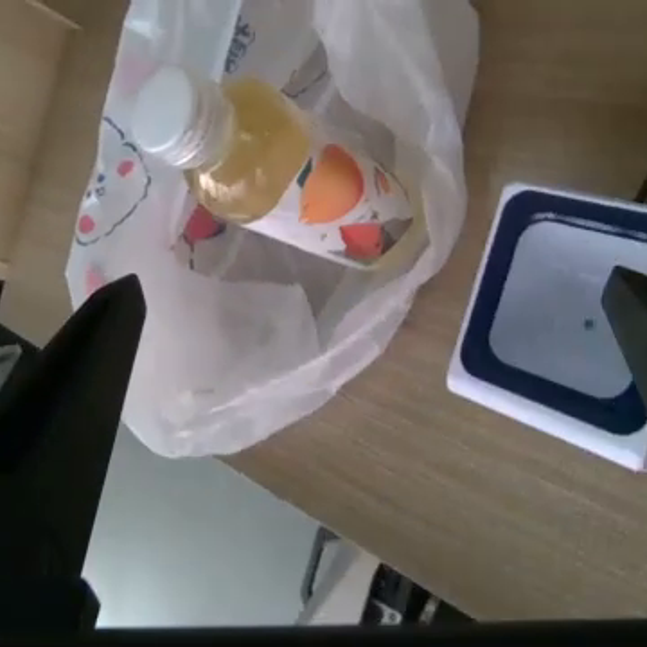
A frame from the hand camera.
Q1. the white cap @ 180,114 how wide
(Unit: inches)
A1. approximately 1.6 inches

Q2. In terms of distance to the camera, which is greater: the white cap @ 180,114 or the bag @ 268,324?
A2. the bag

Q3. I'd like the distance from the camera to the bottle @ 284,178. (Unit: inches)
A3. approximately 10.2 inches

